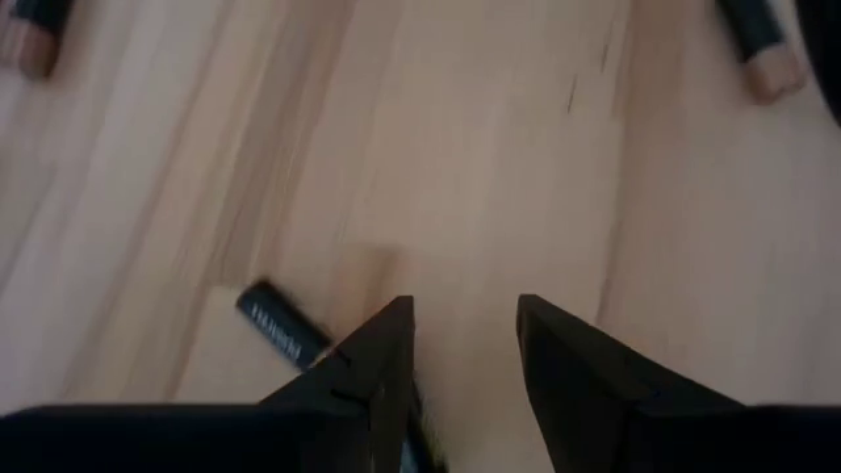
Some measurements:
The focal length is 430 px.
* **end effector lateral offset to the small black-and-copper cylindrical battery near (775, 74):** right by 4.5 inches
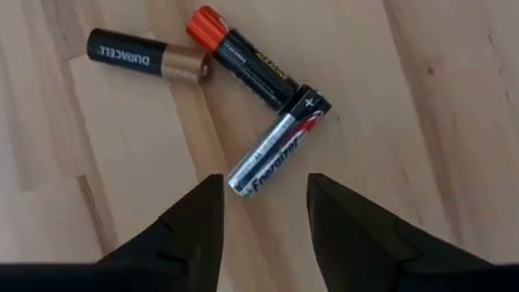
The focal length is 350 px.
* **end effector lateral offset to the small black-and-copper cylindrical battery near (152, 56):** left by 1.6 inches
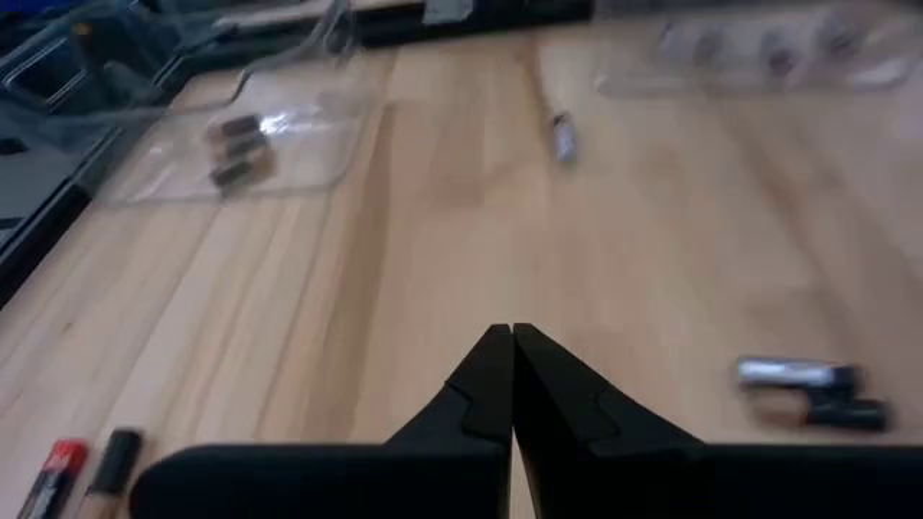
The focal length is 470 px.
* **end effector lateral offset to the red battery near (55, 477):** left by 8.2 inches
